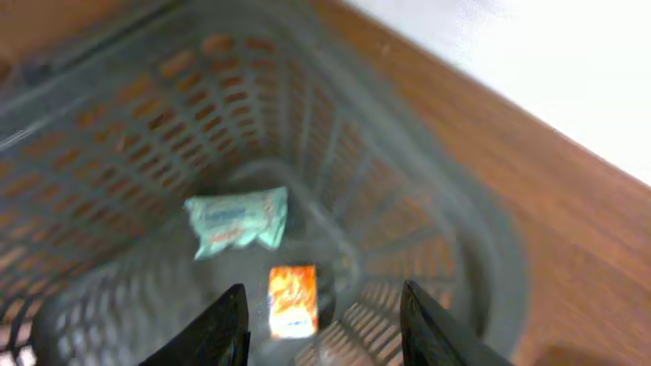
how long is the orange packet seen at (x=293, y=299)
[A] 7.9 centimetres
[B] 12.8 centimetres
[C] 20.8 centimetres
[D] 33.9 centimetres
A
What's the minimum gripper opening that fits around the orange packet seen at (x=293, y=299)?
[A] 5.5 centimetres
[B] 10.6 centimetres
A
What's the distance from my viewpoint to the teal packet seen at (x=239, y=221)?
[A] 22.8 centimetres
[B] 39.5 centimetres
B
